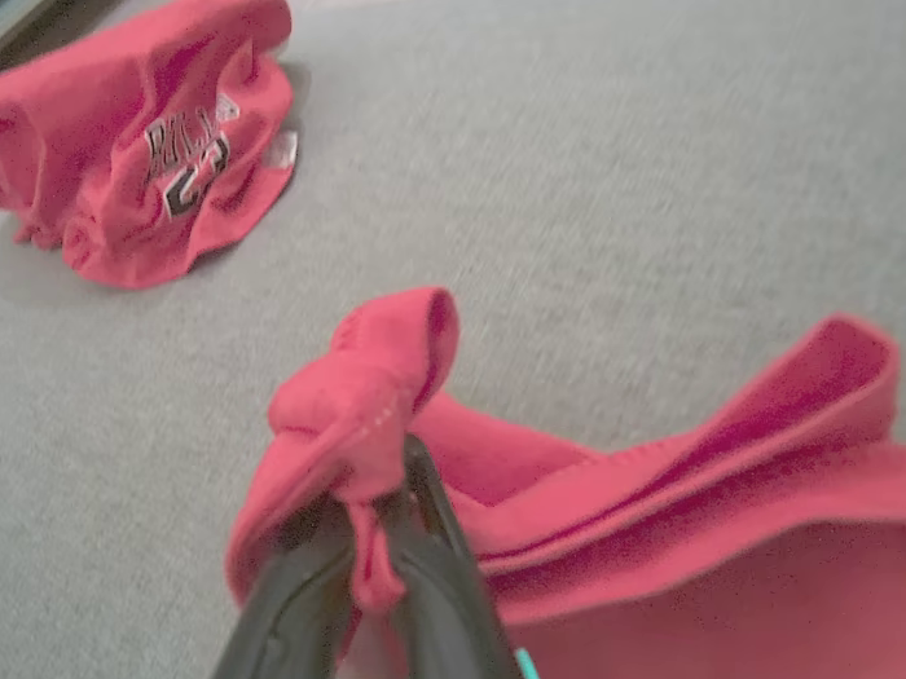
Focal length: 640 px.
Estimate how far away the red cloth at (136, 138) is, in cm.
27.4
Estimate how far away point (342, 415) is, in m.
0.091
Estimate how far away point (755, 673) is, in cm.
11.4
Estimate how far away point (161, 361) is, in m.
0.258
